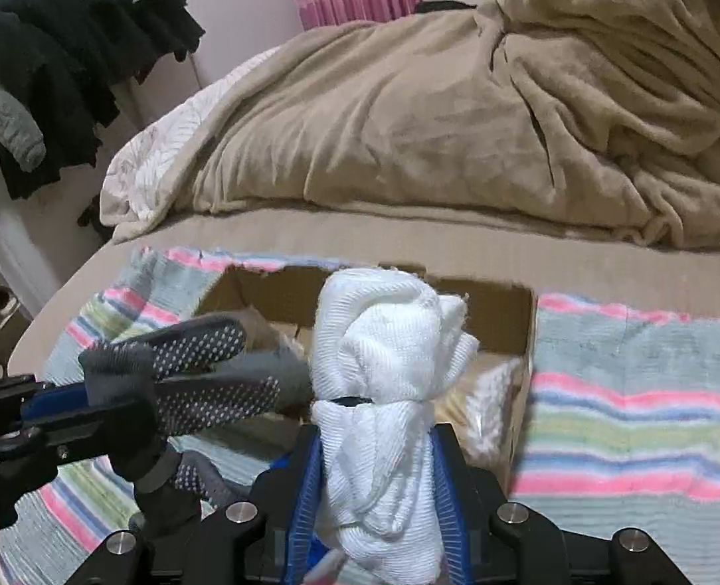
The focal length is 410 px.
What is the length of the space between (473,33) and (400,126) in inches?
11.92

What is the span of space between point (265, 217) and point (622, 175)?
19.46 inches

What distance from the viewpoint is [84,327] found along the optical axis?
1.420ft

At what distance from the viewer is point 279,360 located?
0.264 meters

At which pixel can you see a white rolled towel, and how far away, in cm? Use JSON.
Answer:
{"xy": [388, 399], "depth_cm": 10.3}

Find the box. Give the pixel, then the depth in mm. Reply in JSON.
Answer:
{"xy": [515, 305], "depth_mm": 256}

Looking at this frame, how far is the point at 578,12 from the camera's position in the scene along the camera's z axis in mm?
329

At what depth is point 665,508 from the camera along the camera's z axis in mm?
159

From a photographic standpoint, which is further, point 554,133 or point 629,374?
point 554,133

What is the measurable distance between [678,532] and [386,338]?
0.753 feet

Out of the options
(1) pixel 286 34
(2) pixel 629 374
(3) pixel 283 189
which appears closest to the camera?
(2) pixel 629 374

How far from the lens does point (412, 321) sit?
11.0 centimetres

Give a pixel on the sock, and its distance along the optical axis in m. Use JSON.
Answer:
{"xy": [379, 358], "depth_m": 0.107}

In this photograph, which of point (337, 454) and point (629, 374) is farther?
point (629, 374)

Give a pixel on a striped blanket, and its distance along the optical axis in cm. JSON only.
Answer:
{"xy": [667, 425], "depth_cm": 21.3}

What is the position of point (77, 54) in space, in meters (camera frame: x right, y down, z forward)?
(-1.044, -0.907, 1.051)

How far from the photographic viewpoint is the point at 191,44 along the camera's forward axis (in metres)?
1.514

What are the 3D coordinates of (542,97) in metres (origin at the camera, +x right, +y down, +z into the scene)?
(0.200, -0.224, 0.390)

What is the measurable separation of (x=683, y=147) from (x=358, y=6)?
273.9 centimetres

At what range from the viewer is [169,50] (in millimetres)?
1451

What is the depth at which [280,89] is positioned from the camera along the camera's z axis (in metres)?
0.656
